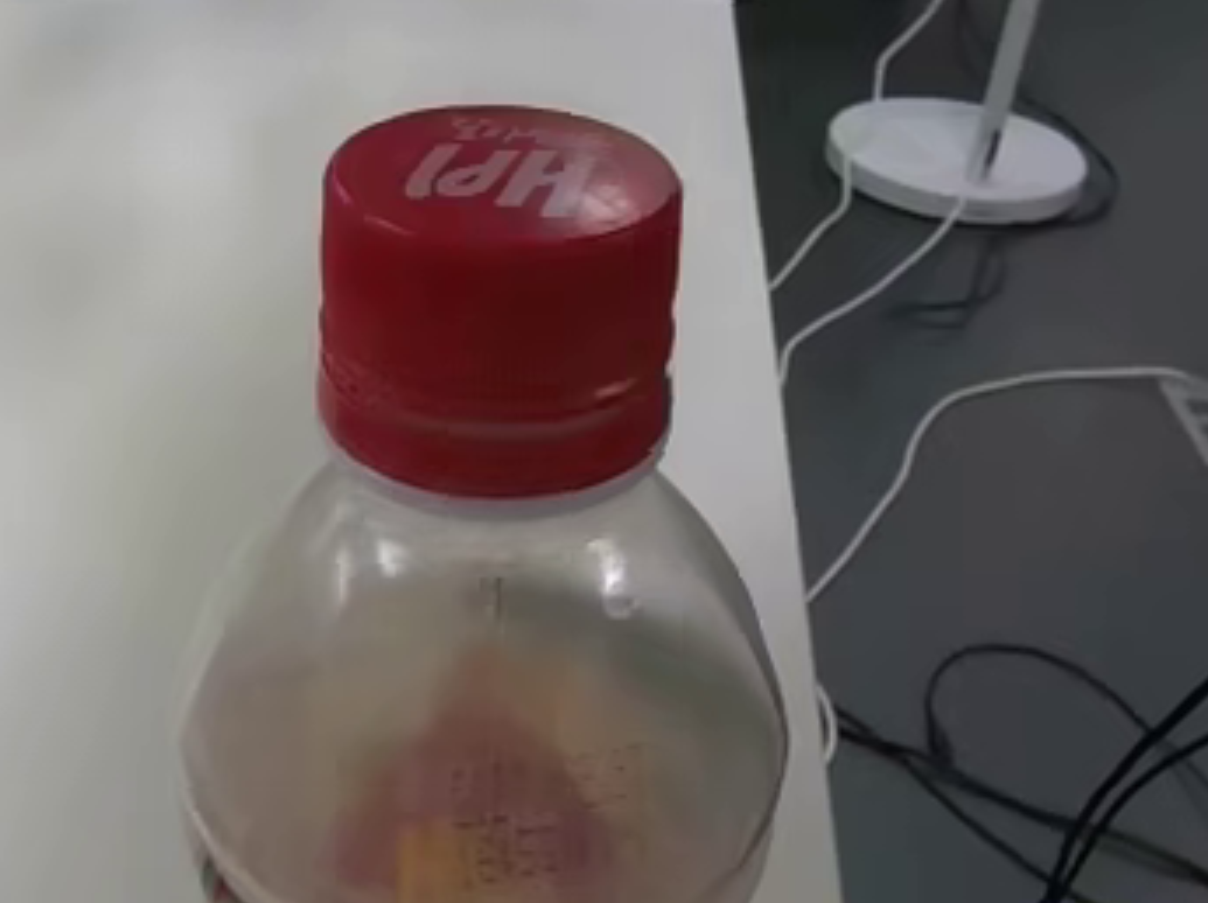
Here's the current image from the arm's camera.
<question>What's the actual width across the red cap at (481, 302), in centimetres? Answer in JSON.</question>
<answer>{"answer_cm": 2.8}</answer>
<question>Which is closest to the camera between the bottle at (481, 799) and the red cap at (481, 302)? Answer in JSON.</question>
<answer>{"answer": "red cap"}</answer>
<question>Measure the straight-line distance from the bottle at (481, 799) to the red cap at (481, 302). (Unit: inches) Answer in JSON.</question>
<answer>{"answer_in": 1.8}</answer>
